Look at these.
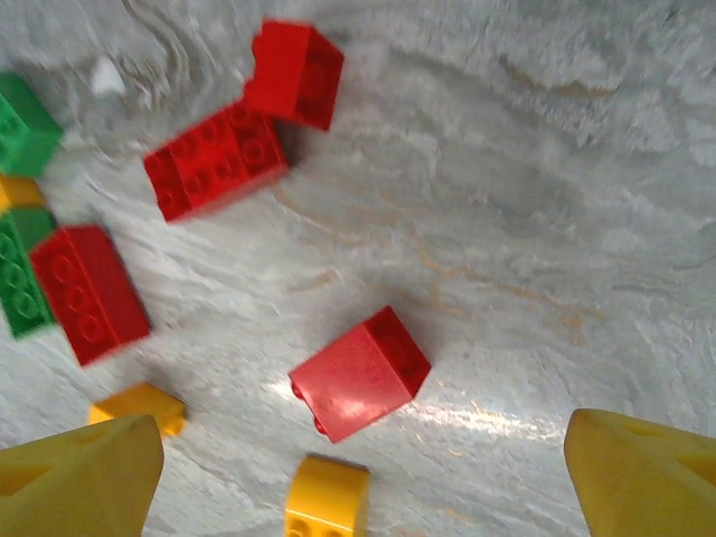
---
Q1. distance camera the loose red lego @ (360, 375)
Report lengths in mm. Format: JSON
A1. {"answer_mm": 153}

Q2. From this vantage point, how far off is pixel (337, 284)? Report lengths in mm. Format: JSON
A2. {"answer_mm": 187}

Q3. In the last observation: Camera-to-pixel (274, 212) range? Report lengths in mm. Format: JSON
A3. {"answer_mm": 193}

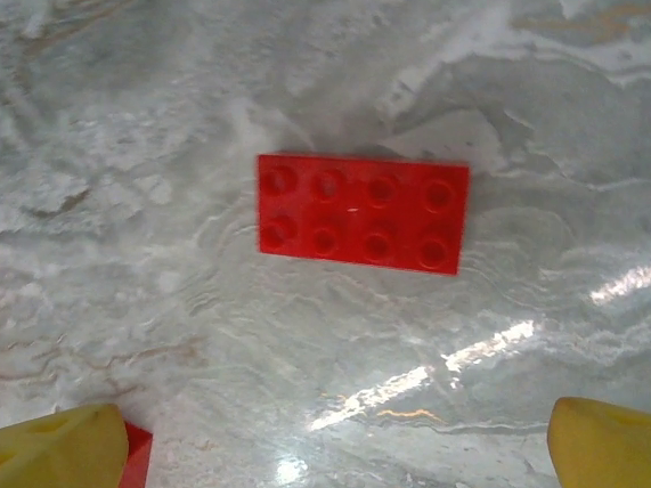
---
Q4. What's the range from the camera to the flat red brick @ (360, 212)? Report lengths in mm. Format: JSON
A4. {"answer_mm": 132}

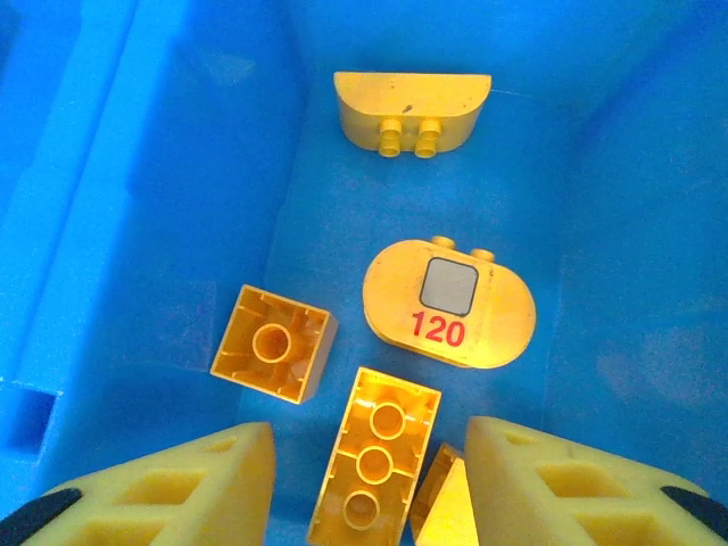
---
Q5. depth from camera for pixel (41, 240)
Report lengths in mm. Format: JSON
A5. {"answer_mm": 86}

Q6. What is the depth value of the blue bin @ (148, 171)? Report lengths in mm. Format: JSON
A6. {"answer_mm": 96}

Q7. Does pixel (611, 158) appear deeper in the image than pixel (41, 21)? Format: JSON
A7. {"answer": false}

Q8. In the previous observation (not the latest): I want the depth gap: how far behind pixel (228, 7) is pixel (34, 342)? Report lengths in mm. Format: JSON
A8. {"answer_mm": 73}

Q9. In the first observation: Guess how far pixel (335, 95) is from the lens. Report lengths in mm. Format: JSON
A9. {"answer_mm": 177}

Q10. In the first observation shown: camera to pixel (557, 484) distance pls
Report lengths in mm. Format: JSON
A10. {"answer_mm": 165}

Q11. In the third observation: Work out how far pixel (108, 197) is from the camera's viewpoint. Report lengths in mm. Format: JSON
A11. {"answer_mm": 88}

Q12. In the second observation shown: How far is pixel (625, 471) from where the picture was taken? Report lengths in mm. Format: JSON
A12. {"answer_mm": 69}

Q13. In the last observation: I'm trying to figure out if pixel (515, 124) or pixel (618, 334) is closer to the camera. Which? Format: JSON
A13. {"answer": "pixel (618, 334)"}

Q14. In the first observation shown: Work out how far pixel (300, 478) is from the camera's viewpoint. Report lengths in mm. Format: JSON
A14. {"answer_mm": 190}

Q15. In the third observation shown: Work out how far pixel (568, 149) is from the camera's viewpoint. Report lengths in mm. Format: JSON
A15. {"answer_mm": 204}

